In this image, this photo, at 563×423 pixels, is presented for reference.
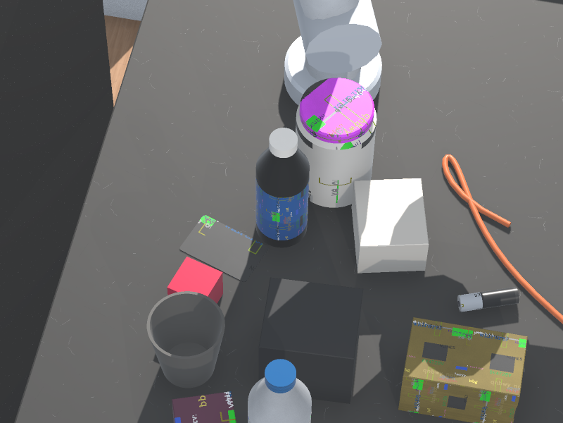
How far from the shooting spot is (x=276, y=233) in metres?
2.023

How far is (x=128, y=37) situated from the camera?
3.357 metres

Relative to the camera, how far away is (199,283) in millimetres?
1967

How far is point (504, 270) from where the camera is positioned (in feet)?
6.670

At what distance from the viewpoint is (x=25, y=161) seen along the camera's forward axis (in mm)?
2635

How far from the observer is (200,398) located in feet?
6.077

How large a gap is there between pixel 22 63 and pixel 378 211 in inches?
28.41

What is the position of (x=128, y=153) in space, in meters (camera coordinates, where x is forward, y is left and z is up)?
(2.115, 0.177, 0.067)

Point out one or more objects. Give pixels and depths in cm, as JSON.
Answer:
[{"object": "card", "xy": [224, 248], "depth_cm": 204.3}, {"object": "cup", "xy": [186, 337], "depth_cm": 196.6}]

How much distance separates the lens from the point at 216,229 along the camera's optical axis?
81.00 inches

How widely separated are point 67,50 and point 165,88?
643 millimetres

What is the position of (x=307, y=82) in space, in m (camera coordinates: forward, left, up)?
(2.132, -0.031, 0.149)

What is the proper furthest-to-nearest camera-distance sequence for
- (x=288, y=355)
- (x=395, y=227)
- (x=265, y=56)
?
(x=265, y=56)
(x=395, y=227)
(x=288, y=355)

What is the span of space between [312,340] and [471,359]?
166 millimetres

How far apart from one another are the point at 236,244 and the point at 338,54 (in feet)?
0.795

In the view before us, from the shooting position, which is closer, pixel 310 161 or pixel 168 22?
pixel 310 161

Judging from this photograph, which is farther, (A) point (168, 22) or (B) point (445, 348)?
(A) point (168, 22)

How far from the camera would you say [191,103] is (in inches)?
84.89
